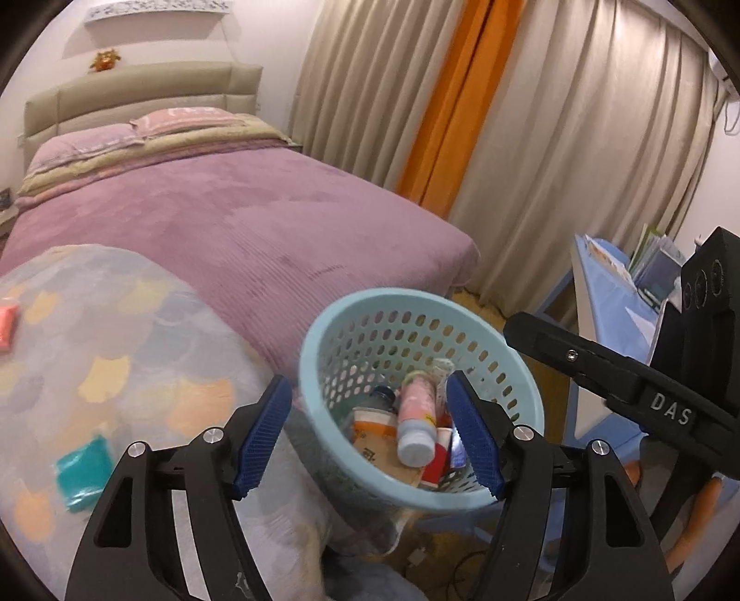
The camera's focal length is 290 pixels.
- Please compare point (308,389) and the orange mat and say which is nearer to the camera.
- I don't see the orange mat anywhere in the frame.
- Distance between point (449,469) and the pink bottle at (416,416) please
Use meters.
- 0.088 m.
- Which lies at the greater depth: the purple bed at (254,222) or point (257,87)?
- Point (257,87).
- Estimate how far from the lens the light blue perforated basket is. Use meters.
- 0.266 m.
